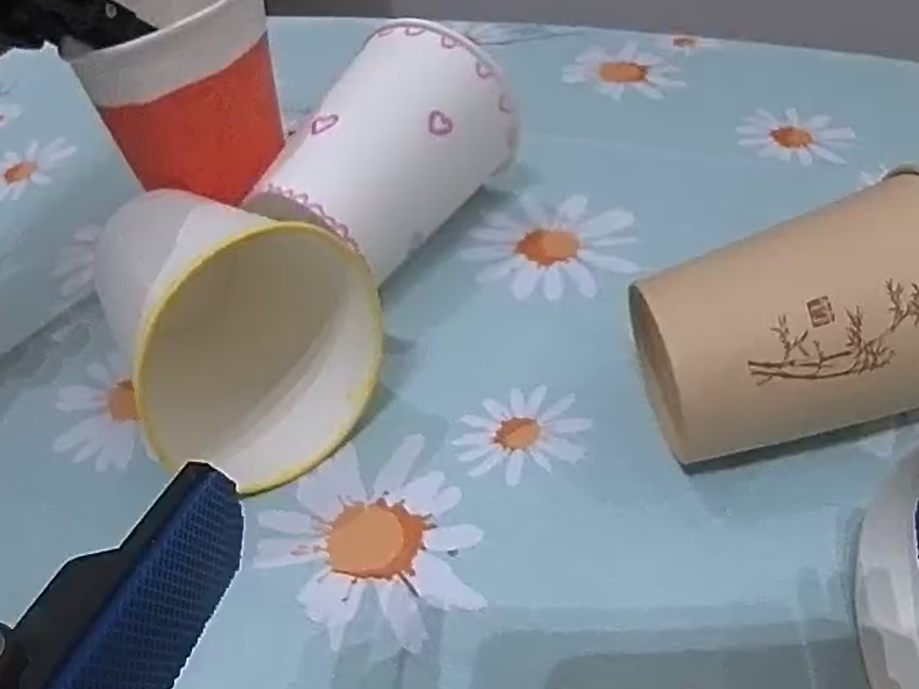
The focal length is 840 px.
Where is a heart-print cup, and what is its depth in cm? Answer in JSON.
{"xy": [417, 124], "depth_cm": 28.6}
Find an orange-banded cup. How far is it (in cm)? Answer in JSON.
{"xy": [181, 100], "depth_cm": 25.2}
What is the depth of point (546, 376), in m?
0.257
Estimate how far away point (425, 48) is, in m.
0.299
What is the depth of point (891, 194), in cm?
21.5
